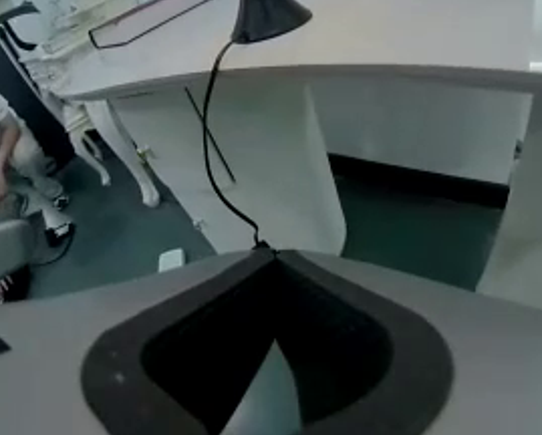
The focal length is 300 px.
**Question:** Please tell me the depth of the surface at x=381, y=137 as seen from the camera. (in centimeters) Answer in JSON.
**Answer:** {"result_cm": 91.8}

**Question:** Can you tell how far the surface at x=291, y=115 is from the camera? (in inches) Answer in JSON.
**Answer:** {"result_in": 21.9}

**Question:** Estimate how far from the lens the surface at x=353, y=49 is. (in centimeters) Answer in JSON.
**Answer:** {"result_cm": 20.9}

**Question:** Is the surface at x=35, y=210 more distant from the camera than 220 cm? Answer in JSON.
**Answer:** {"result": false}

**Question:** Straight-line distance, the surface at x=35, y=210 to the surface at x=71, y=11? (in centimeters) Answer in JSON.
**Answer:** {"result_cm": 119.3}

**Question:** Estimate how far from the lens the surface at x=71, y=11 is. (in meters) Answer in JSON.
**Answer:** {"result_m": 1.237}

